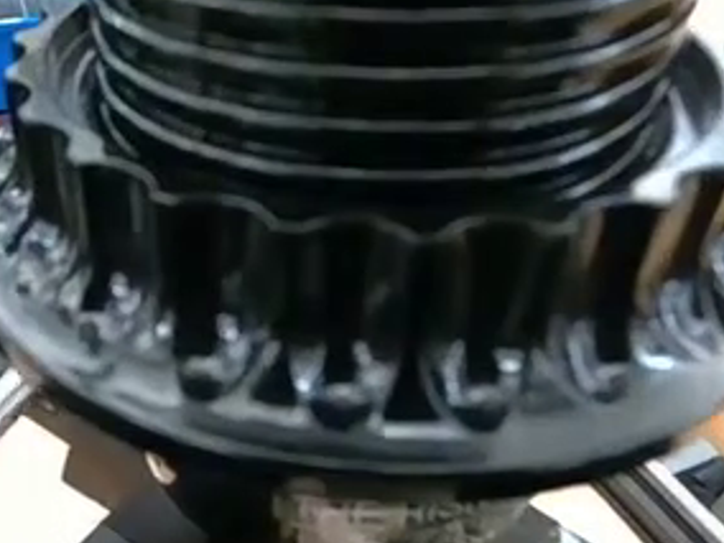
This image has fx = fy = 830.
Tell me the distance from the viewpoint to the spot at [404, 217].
56 millimeters.

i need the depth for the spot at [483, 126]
56 millimeters.

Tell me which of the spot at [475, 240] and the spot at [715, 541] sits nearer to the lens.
The spot at [475, 240].

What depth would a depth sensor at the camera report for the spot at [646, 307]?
58 millimeters.

